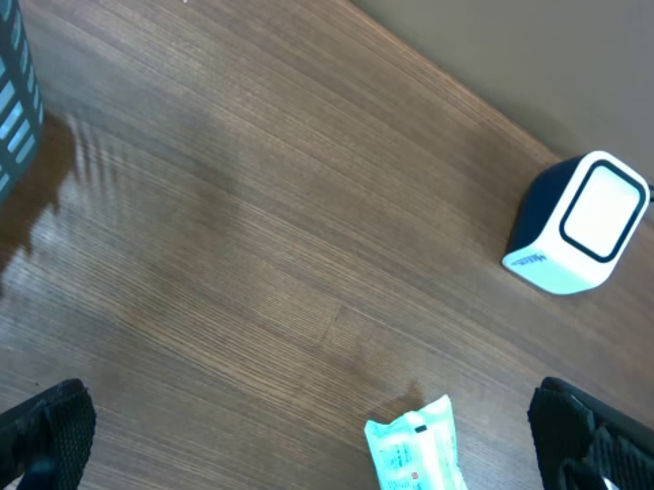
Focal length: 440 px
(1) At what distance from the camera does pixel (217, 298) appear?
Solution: Depth: 35.8 centimetres.
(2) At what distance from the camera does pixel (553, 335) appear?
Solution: Depth: 46.8 centimetres.
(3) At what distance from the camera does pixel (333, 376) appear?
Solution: Depth: 37.9 centimetres.
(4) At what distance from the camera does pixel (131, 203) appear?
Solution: Depth: 34.8 centimetres.
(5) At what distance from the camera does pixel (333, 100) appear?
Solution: Depth: 42.9 centimetres.
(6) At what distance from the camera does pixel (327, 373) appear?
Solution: Depth: 37.8 centimetres.
